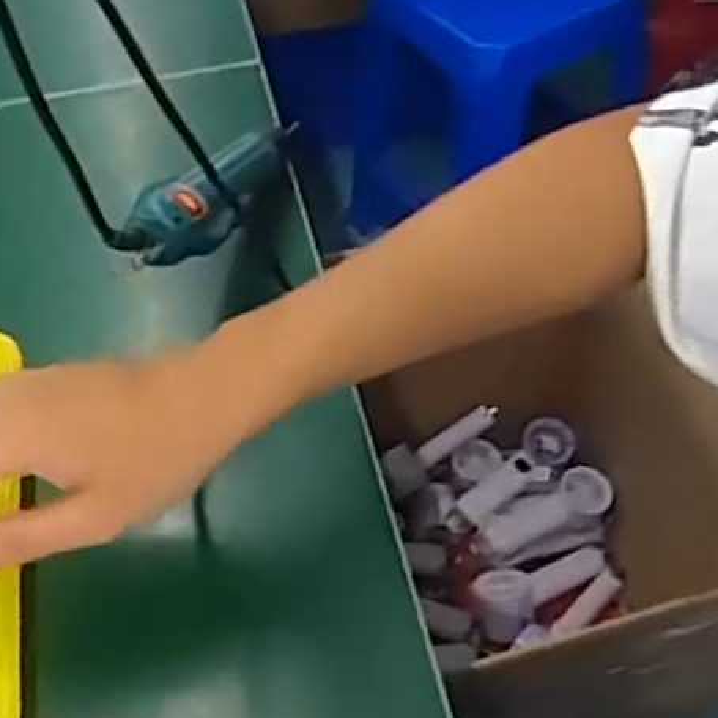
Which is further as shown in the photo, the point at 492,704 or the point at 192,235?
the point at 492,704

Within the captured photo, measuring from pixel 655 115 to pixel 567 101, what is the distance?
1194 millimetres

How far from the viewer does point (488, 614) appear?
1.185 meters

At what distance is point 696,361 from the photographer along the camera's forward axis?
434 millimetres

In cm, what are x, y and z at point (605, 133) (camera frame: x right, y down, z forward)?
(11.2, -10.4, 45.8)

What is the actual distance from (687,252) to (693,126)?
0.174 ft

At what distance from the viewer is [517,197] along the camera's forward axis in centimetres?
45.8

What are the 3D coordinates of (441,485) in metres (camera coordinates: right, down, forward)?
(0.102, 0.154, 1.267)

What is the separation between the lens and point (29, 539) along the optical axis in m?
0.415

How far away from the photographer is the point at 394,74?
56.88 inches

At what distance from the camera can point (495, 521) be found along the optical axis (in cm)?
123.1

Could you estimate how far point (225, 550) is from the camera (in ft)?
1.774

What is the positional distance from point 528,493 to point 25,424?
0.924 meters

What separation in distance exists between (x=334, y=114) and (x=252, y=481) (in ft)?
3.539

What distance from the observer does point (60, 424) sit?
40.6cm

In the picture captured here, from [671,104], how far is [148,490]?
0.911 ft

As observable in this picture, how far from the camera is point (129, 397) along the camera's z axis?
0.418 m

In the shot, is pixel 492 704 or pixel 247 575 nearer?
pixel 247 575

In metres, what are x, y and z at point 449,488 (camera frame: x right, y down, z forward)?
(0.111, 0.157, 1.261)
